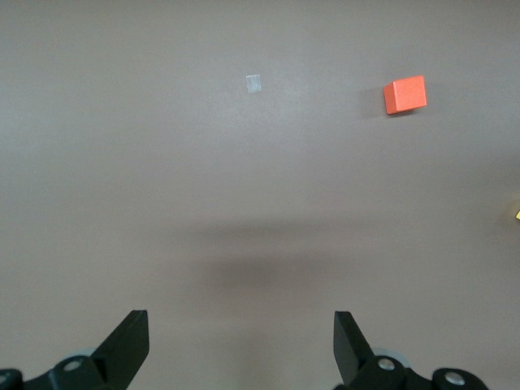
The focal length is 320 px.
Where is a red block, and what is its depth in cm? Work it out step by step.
Position in the image: (405, 93)
Edges: (401, 78), (408, 109)
Size in the image = √((408 − 401)² + (109 − 78)²) = 32 px
Physical size ≈ 5.1 cm
Depth = focal length × physical size / size in the image = 320 × 5.1 / 32 = 51.0 cm
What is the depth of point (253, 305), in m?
0.620
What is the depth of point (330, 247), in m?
0.598
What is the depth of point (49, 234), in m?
0.611
